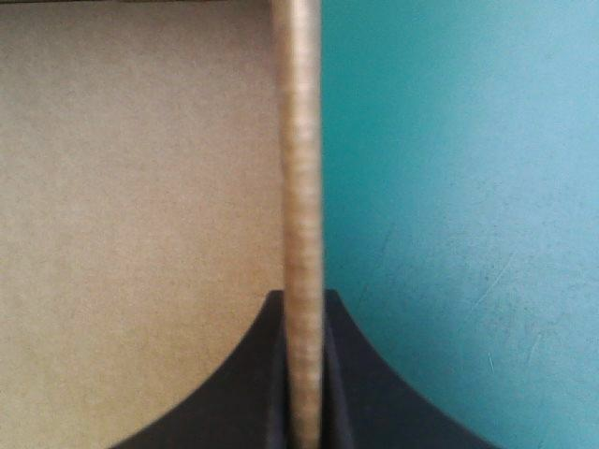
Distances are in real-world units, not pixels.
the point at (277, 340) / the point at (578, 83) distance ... 0.364 m
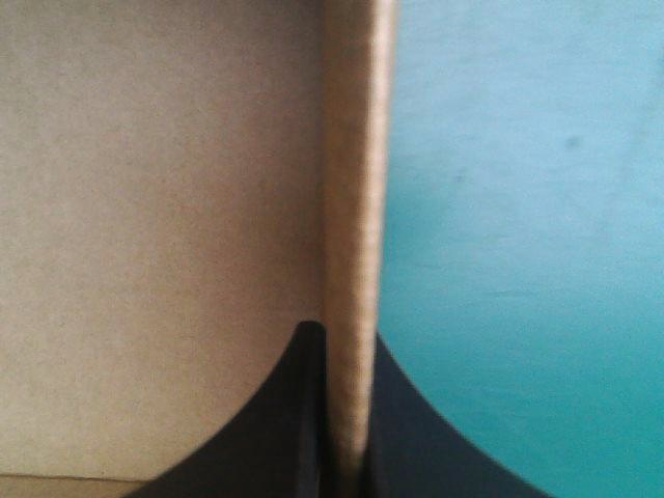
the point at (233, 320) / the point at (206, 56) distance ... 0.085 m
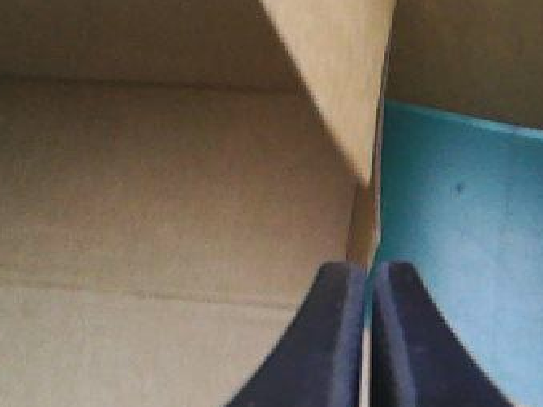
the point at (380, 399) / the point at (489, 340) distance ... 0.233 m
